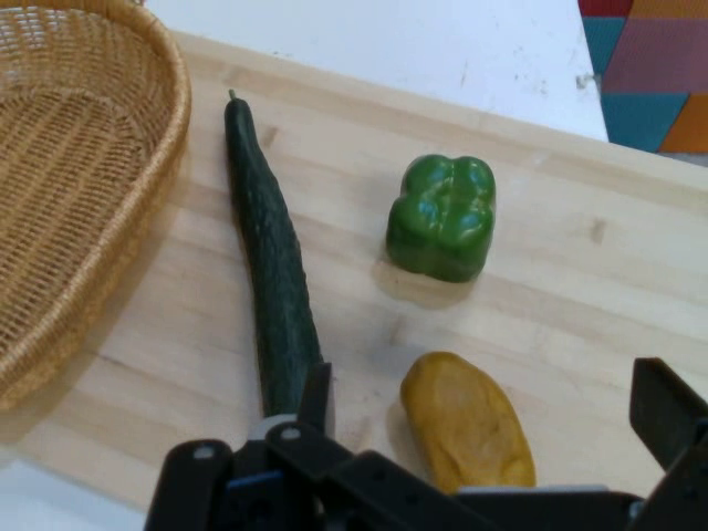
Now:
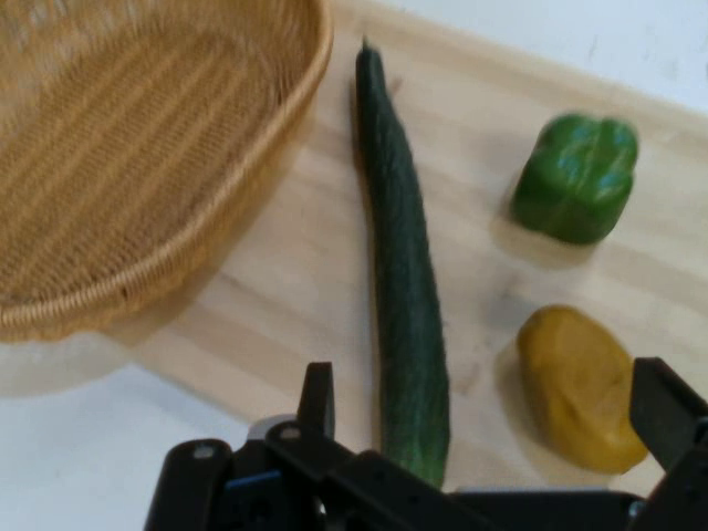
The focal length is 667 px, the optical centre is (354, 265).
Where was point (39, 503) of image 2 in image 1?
out of view
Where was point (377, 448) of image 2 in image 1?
hidden
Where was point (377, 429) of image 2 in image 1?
hidden
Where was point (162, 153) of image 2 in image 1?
[30, 233]
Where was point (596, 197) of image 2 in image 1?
[459, 238]
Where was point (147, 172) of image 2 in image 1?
[16, 255]
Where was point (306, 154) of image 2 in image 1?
[183, 216]
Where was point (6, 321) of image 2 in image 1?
out of view
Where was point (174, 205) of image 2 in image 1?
[45, 288]
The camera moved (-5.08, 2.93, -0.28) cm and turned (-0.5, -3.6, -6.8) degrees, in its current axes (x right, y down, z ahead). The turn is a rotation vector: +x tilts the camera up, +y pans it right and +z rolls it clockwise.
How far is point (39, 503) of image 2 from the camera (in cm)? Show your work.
In image 1: out of view, so can't triangulate
Depth by eye ≈ 36.8 cm
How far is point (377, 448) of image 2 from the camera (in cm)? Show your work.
In image 1: hidden, so can't triangulate
Depth by eye ≈ 37.4 cm
